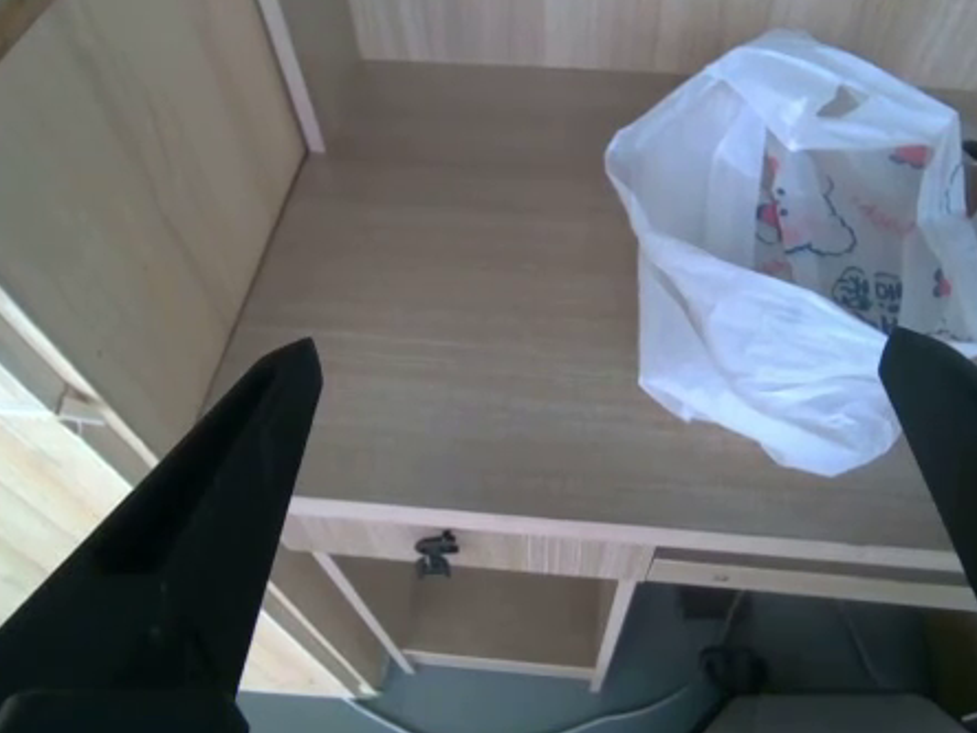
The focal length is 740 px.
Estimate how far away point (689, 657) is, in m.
1.053
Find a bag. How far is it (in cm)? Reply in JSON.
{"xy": [786, 174], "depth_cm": 59.0}
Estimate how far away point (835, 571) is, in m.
0.521
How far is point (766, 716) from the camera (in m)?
1.004
